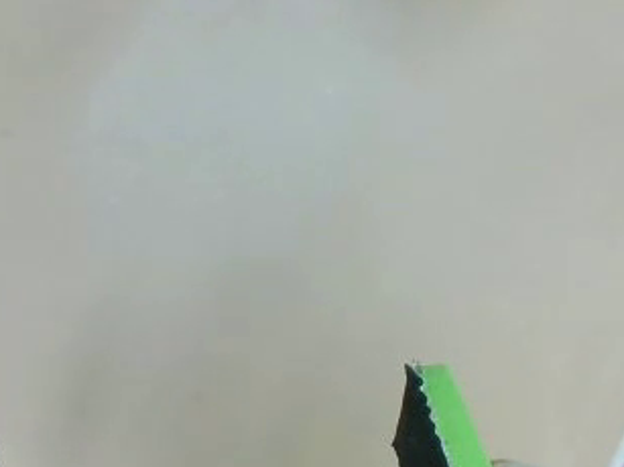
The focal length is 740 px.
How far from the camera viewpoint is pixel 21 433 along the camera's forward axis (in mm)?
322

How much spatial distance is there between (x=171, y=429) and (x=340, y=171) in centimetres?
14.1

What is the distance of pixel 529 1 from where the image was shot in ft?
1.097

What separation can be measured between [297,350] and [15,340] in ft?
0.429

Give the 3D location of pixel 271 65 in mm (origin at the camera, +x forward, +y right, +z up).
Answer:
(324, -17, 75)

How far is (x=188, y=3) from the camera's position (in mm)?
319

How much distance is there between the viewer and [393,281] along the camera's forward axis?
13.16 inches

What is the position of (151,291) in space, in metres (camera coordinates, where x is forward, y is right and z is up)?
(0.324, -0.071, -0.026)

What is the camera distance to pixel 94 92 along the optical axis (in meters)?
0.318

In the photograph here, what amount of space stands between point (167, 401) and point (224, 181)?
104mm

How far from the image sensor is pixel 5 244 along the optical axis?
317 mm

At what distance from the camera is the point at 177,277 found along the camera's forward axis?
0.325m

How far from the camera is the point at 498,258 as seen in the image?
13.34 inches

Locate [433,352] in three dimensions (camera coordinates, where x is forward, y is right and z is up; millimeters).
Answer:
(338, 58, -55)

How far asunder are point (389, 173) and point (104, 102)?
0.434 ft

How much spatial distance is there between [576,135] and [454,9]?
0.084 meters

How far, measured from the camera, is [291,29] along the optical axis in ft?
1.064

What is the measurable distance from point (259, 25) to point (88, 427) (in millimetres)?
202
